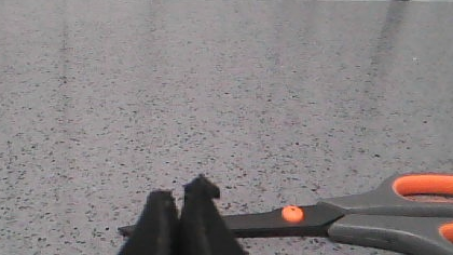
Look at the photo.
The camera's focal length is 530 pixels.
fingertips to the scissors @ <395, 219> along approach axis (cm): 11.0
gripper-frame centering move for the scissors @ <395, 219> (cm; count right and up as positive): +10.1, -7.6
